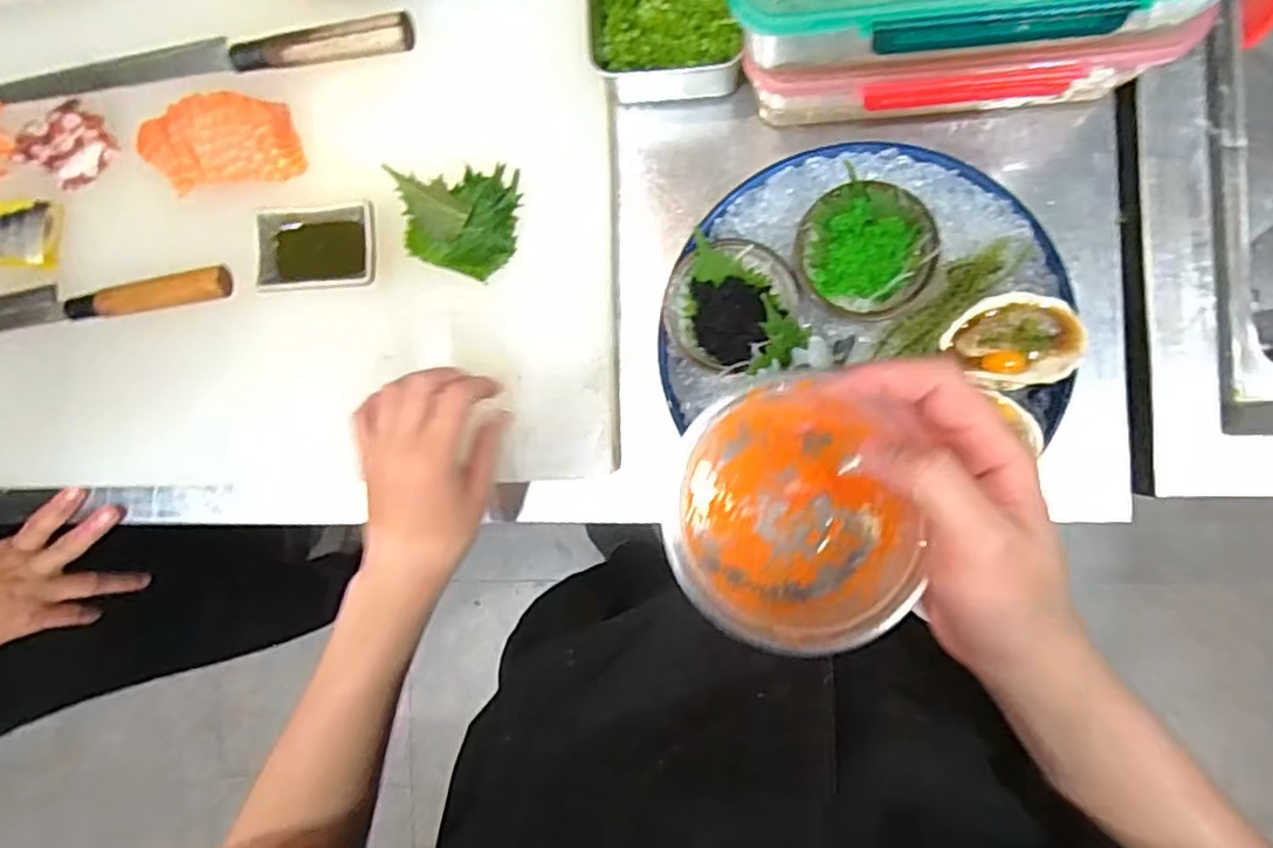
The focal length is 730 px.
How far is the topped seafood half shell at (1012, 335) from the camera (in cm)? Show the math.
Endpoints: (940, 349), (1085, 330)
Real span ≈ 8.5 cm
Span in pixels = √((1085 − 940)² + (349 − 330)²) = 146 px
Distance = focal length × real span / span in pixels = 730 × 8.5 / 146 = 42.5 cm
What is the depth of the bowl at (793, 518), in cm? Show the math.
Endpoints: (793, 378), (793, 655)
Real span ≈ 11.7 cm
Span in pixels = 655 − 378 = 277 px
Distance = focal length × real span / span in pixels = 730 × 11.7 / 277 = 30.8 cm
